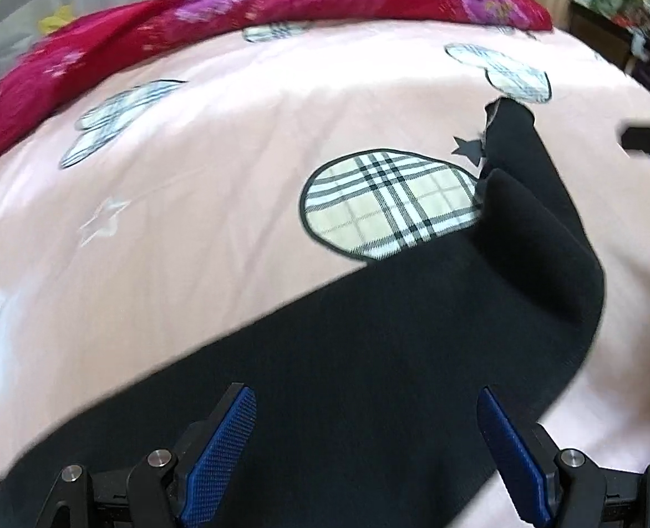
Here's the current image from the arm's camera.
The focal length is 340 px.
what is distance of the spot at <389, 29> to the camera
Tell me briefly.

About 0.535m.

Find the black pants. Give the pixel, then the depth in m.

<373, 367>, 0.179m

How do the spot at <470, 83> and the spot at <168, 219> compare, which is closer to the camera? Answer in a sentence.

The closer one is the spot at <168, 219>.

